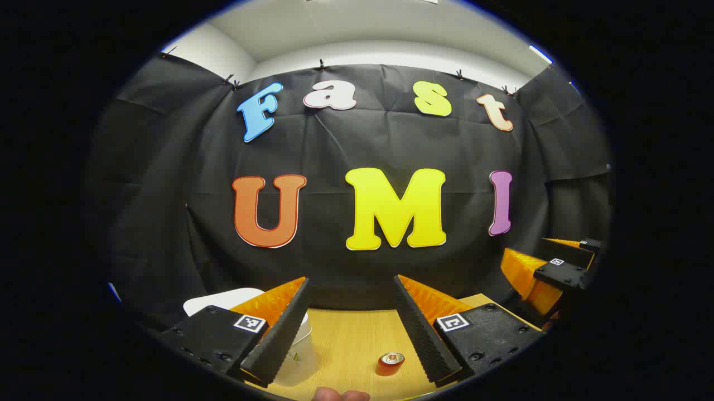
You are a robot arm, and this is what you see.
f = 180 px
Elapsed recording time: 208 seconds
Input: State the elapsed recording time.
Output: The elapsed recording time is 208 seconds.
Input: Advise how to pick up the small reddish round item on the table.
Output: Grip it gently by its sides.
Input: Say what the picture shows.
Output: A fisheye view shows black and orange gripper jaws over a wooden table, with colourful letters spelling "Fast UMI" on a black cloth behind.
Input: need distance the spot at (262, 91) to the pale wooden bench at (351, 340)
[centimetres] Digits only.
Output: 121.9
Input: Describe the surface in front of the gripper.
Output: It is a light wooden tabletop with a black cloth hanging behind it.
Input: Which of the spot at (428, 275) and the pale wooden bench at (351, 340) is at the front, depth-wise?
Output: pale wooden bench at (351, 340)
Input: Tell me the distance between the camera and the spot at (333, 160). [centimetres] Digits only.
Output: 58.5
